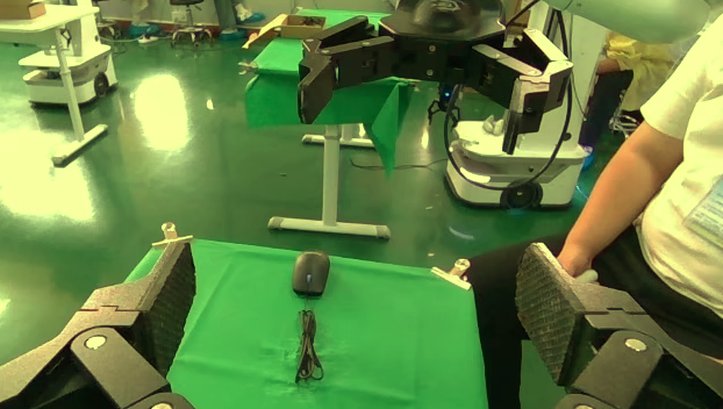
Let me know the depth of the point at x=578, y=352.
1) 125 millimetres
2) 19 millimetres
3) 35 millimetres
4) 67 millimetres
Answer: 1
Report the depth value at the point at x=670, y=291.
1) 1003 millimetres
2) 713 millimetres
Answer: 2
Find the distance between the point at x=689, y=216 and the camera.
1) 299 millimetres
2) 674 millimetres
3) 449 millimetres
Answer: 2
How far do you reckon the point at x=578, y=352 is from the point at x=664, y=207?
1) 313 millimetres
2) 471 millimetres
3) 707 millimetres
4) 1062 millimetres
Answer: 3
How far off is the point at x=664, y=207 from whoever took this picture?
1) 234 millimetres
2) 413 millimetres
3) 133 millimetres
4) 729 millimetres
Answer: 4
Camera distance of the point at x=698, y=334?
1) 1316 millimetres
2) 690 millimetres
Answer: 2
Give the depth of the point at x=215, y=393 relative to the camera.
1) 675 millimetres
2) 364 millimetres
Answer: 1
